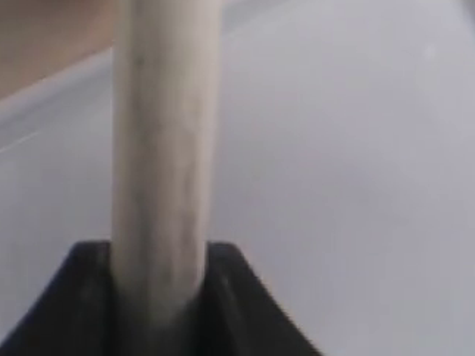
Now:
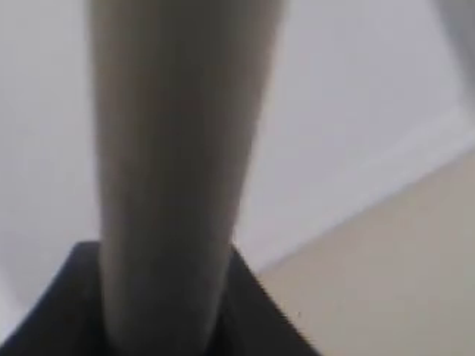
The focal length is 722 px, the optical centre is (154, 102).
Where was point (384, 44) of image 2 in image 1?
out of view
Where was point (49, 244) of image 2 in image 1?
out of view
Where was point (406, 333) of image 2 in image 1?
out of view
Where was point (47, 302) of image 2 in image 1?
on the gripper
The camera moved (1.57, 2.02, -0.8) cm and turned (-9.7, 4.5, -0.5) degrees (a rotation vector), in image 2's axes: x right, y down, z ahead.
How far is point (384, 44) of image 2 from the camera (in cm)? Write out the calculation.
Same point in image 1: out of view, so can't triangulate
Depth by eye ~ 31.6 cm
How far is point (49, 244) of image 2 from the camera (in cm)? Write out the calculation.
Same point in image 1: out of view, so can't triangulate
Depth by eye ~ 29.8 cm
